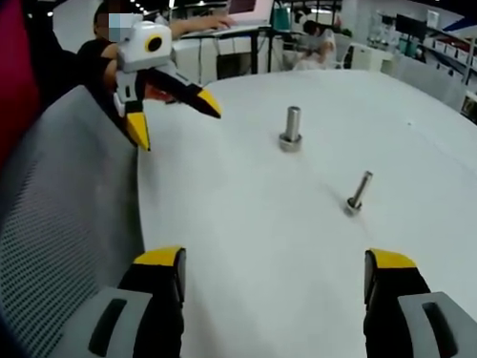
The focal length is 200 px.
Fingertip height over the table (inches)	2
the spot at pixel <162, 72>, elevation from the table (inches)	5
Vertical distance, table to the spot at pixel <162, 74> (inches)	5
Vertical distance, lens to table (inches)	7
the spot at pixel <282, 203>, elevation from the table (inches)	0
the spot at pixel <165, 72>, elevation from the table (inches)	5
